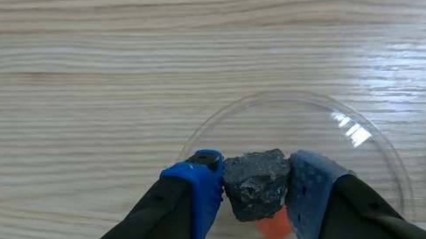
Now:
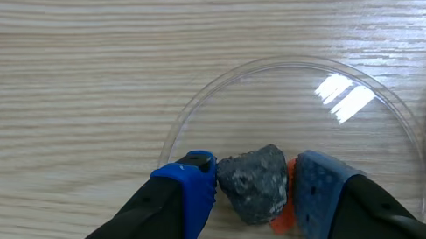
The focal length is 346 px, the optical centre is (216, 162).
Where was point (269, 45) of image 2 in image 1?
[303, 84]
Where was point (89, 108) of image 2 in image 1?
[143, 138]
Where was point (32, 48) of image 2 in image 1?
[94, 86]
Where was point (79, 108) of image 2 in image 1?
[134, 138]
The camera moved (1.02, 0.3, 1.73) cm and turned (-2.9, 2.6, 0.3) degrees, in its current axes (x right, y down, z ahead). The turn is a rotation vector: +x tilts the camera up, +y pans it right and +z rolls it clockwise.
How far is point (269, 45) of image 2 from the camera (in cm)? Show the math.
Same point in image 1: (303, 84)
Lens distortion: small
Corrected for the turn = (303, 84) rotated by (2.9, -2.6, -0.3) degrees = (287, 66)
Disparity in y = 66 − 45 = 21 px
Pixels from centre = 66 − 162 = -96 px
Depth = (focal length × move down − pixels from centre × move ahead) / disparity = (346 × 0.3 − (-96) × 1.73) / 21 = (103.8 − (-166.08)) / 21 = 269.88 / 21 = 12.9 cm
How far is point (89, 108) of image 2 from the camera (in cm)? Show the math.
Same point in image 1: (143, 138)
Lens distortion: small
Corrected for the turn = (143, 138) rotated by (2.9, -2.6, -0.3) degrees = (126, 120)
Disparity in x = 126 − 89 = 37 px
Pixels from centre = 126 − 216 = -90 px
Depth = (focal length × move right − pixels from centre × move ahead) / disparity = (346 × 1.02 − (-90) × 1.73) / 37 = (352.92 − (-155.7)) / 37 = 508.62 / 37 = 13.7 cm
